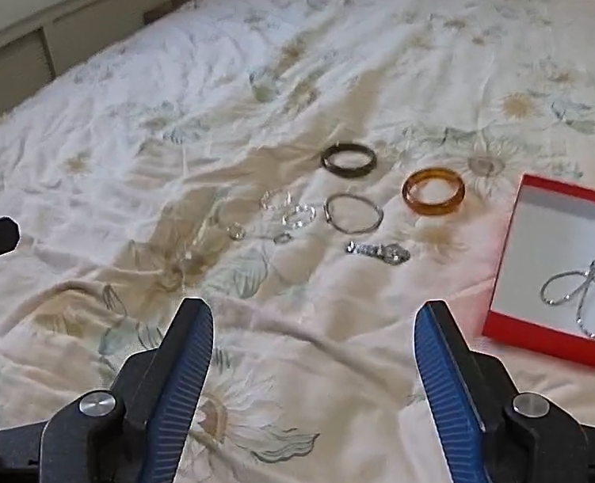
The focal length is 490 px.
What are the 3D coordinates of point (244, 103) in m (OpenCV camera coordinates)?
(-0.091, -0.232, 0.799)

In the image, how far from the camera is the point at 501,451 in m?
0.07

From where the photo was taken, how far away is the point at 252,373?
401 millimetres

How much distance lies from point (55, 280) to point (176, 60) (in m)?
0.72

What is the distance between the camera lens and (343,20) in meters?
1.14

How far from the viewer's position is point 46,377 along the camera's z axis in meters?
0.37

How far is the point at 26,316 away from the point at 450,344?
484 mm

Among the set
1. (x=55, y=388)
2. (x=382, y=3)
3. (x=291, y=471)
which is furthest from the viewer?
(x=382, y=3)

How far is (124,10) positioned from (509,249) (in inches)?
79.45

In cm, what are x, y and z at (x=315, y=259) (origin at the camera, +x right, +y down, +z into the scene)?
(1.9, 1.9, 52.1)

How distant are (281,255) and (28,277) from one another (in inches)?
11.91

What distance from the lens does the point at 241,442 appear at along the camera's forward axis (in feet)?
1.13

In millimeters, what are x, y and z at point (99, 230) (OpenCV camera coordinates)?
(-242, -9, 564)

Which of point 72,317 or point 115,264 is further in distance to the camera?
point 115,264

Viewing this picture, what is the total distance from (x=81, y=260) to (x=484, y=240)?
448 mm

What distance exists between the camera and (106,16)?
5.948 feet

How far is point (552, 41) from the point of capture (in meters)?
0.95

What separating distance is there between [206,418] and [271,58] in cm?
76.7

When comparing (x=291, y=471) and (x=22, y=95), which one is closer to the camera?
(x=291, y=471)

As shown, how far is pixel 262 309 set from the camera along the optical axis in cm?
46.0

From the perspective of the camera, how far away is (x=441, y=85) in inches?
31.17

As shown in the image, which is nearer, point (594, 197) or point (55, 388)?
point (55, 388)

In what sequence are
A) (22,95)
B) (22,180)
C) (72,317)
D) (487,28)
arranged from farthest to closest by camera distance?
(22,95)
(487,28)
(22,180)
(72,317)
